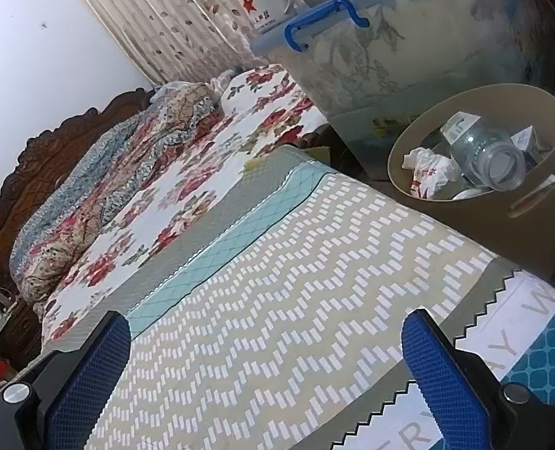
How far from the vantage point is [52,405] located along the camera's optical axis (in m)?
0.065

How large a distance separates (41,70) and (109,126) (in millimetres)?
668

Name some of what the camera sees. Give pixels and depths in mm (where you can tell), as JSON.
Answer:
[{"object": "tan waste bin", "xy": [538, 218], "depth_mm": 310}, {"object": "enamel star mug", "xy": [266, 5], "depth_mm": 589}, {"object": "clear plastic bottle", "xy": [489, 154]}]

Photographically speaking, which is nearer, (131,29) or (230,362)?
(230,362)

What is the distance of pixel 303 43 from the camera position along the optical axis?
55.7 centimetres

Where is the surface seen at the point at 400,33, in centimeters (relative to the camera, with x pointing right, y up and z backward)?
(17.1, 26.3, -45.3)

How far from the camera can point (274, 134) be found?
0.959 m

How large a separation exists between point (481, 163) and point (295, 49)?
0.387 metres

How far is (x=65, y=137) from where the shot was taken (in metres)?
2.173

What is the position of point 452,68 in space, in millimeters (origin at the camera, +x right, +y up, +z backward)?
(244, 217, -453)

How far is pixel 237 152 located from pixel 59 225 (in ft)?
4.123

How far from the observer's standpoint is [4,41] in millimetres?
1865

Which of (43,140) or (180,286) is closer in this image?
(180,286)

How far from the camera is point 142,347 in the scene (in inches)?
16.90

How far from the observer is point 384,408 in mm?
206

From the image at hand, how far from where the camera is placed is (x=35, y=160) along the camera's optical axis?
81.60 inches

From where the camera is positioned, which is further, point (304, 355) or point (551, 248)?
point (551, 248)

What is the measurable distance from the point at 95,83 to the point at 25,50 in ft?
1.948
